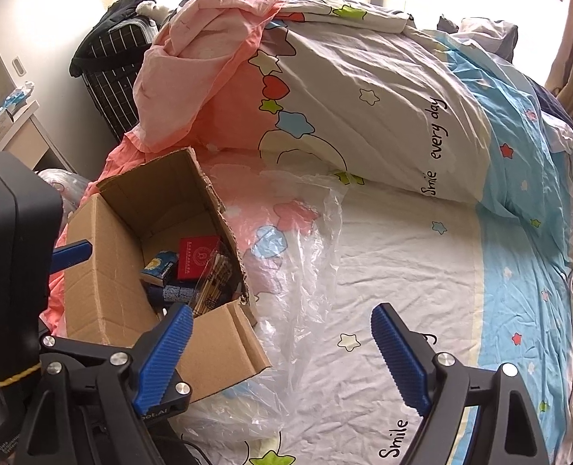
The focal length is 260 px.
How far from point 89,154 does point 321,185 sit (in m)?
0.849

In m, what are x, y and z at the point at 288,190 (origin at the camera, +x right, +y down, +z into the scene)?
(0.003, -0.075, 0.453)

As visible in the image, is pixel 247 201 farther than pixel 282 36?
Yes

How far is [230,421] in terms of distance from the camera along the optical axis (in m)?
0.267

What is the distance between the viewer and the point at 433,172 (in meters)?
0.407

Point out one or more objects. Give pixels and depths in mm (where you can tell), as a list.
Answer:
- rumpled quilt [342, 92]: 363 mm
- open cardboard box [102, 287]: 236 mm
- red box [197, 256]: 369 mm
- bedside table [20, 129]
- clear plastic bag [301, 270]
- white sheet [404, 278]: 386 mm

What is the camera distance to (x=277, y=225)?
43.9cm

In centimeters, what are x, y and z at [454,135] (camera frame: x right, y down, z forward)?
(29.7, -17.3, 35.2)

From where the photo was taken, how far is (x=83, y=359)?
0.271 feet

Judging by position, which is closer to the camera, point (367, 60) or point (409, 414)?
point (409, 414)

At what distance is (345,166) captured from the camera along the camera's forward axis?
469mm

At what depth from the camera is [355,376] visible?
0.313 meters

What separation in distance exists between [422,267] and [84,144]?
1.074m

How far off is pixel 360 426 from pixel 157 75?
2.153 ft

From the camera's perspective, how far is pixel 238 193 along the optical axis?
46.5 centimetres

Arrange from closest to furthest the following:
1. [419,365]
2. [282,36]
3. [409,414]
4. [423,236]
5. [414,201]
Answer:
[419,365] → [409,414] → [282,36] → [423,236] → [414,201]

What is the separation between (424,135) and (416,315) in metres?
0.301

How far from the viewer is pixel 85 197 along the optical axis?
1.488ft
